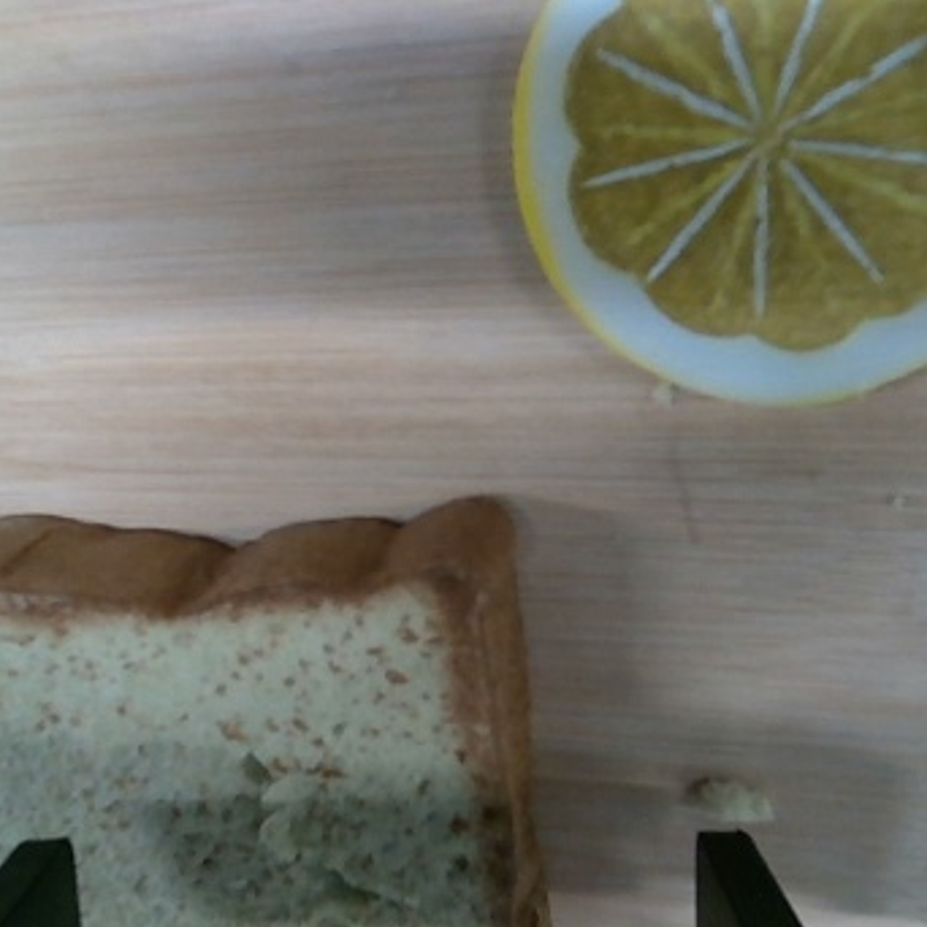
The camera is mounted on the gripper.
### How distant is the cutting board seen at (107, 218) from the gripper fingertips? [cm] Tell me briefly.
The cutting board lies roughly 10.2 cm from the fingertips.

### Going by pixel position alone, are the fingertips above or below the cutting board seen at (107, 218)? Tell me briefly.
The fingertips appear below the cutting board seen at (107, 218) in the 2D image.

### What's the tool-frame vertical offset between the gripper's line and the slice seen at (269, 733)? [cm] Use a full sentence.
From the hand camera's perspective, the slice seen at (269, 733) is offset from the gripper centerline by 2.6 cm up.

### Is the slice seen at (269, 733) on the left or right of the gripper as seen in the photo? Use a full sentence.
Measured against the claw, the slice seen at (269, 733) lies left.

